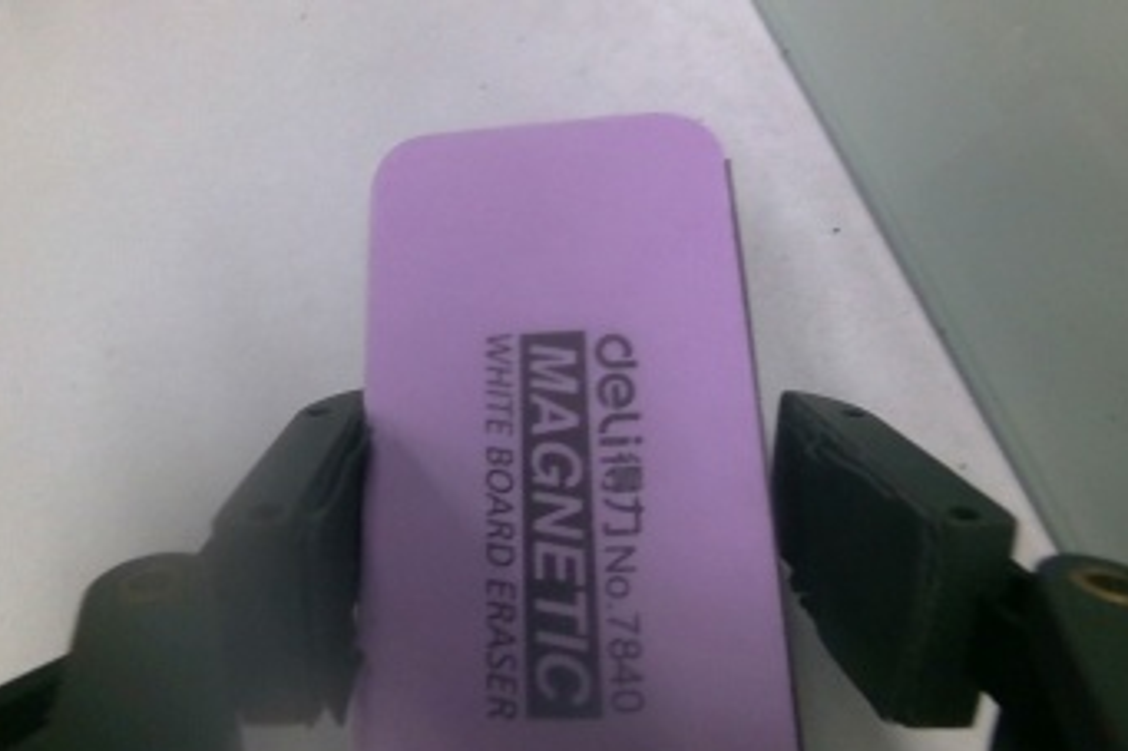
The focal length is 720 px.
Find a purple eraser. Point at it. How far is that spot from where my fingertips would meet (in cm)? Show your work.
Where the fingertips would meet: pixel (568, 438), depth ≈ 11.2 cm
Purple eraser: pixel (573, 636), depth ≈ 7.1 cm
Ahead = object depth - fingertip depth = 7.1 - 11.2 = -4.1 cm
Right of the fingertips ≈ -0.3 cm
Down from the fingertips ≈ 1.7 cm
Total distance = √(ahead² + right² + down²) = √((-4.1)² + (-0.3)² + 1.7²) = 4.4 cm
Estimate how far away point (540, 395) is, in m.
0.078
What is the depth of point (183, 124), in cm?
14.7
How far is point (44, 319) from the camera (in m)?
0.137
